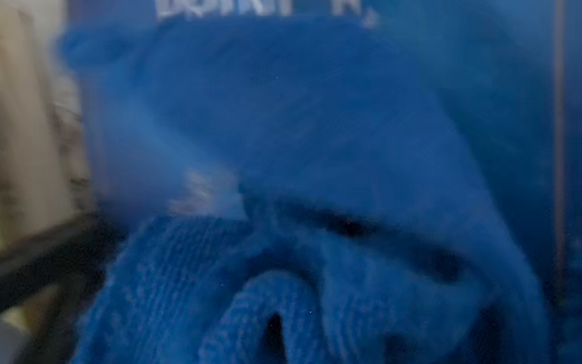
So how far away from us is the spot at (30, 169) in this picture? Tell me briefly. Close to 0.190 metres.
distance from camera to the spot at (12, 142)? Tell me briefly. About 0.187 metres.
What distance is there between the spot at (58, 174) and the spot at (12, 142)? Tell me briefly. Straight line: 0.019 metres.
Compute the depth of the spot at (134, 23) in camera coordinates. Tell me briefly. Its depth is about 0.132 metres.
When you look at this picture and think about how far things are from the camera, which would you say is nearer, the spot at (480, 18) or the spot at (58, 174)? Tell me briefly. The spot at (480, 18), by the look of it.
